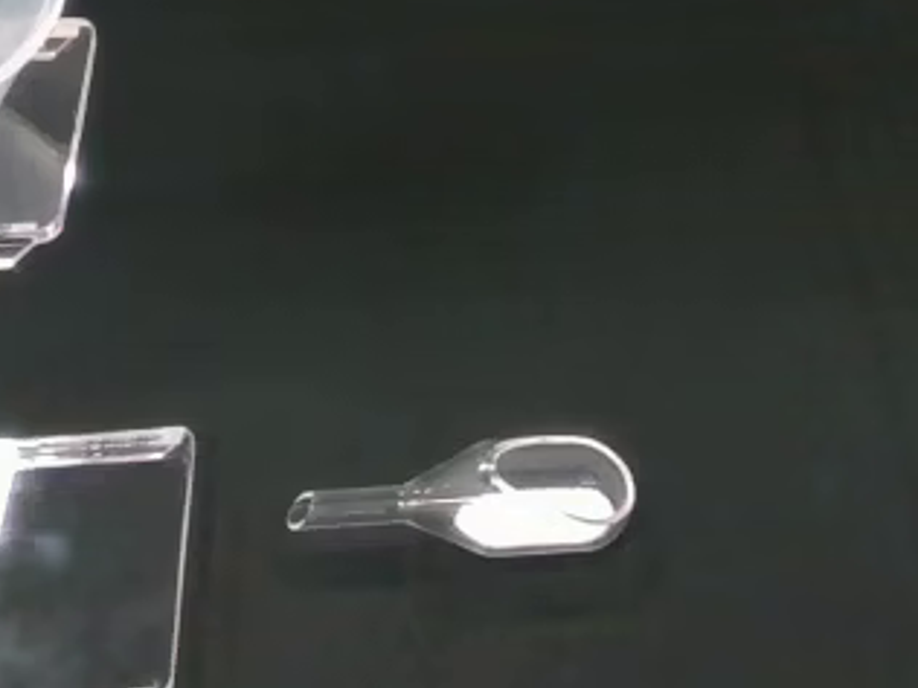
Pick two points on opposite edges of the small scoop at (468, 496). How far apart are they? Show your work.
Actual span: about 10.4 cm
Edge pixels: (300, 496), (634, 496)
Span in the image = 634 - 300 = 334 px
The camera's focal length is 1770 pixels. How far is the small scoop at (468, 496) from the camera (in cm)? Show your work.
Distance from the camera = focal length * actual span / span in the image = 1770 * 10.4 / 334 = 55.1 cm
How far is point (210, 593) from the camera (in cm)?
53.4
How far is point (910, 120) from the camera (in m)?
0.698
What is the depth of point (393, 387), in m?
0.592
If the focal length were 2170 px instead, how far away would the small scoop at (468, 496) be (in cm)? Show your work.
Distance from the camera = focal length * actual span / span in the image = 2170 * 10.4 / 334 = 67.6 cm
